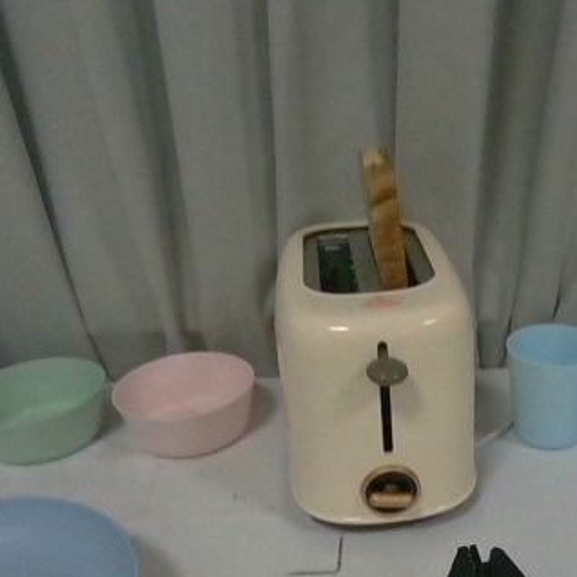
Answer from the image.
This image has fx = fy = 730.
Prompt: Sweeping your eyes across from the left edge, would the toaster be seen before or after the midpoint?
Response: after

Prompt: Should a rope on the toaster be pulled rightwards to centre it in the frame?
Response: no

